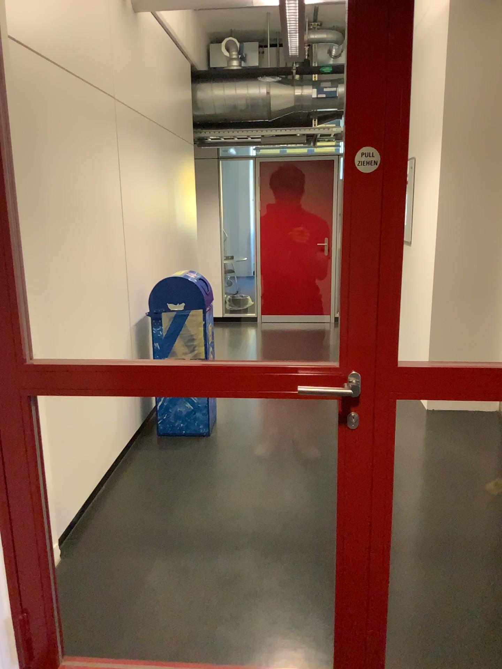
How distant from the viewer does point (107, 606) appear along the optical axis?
2152 millimetres

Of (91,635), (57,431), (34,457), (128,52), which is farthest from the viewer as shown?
(128,52)

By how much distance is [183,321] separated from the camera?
364cm

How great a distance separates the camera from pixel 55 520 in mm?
2426

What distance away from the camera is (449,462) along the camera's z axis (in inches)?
129

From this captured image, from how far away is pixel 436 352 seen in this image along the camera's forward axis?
166 inches

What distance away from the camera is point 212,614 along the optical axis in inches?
83.3

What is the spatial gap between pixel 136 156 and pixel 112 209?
26.1 inches

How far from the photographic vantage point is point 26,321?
1526 mm

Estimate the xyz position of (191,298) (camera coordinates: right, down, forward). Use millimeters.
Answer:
(-398, -225, 3615)

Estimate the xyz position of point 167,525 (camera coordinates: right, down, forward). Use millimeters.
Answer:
(-413, 941, 2713)

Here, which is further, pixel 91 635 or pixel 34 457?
pixel 91 635

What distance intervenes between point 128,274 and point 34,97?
1.43m

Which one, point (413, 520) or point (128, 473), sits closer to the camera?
point (413, 520)

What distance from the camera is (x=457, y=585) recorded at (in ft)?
7.40

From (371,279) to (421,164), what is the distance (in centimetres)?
325

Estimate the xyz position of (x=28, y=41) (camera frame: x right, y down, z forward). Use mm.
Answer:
(-894, -1164, 2225)

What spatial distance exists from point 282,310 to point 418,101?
220 centimetres

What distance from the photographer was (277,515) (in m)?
2.80

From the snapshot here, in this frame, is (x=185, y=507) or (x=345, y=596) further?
(x=185, y=507)

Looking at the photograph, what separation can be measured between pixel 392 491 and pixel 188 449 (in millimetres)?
1331

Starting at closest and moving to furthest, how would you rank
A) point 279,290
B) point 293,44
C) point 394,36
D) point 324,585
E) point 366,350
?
1. point 394,36
2. point 366,350
3. point 324,585
4. point 279,290
5. point 293,44

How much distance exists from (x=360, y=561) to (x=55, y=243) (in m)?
1.82
